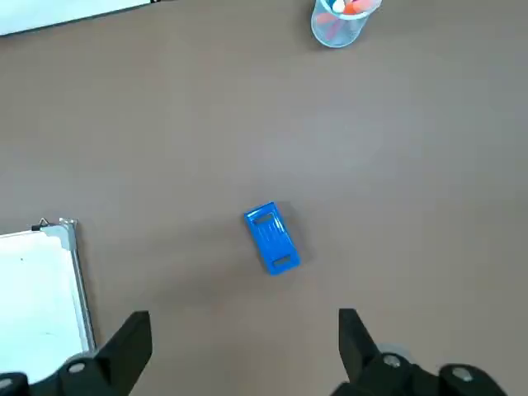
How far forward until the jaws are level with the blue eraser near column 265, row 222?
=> 13.5 inches along the approach axis.
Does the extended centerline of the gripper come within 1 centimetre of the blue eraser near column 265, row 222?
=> No.
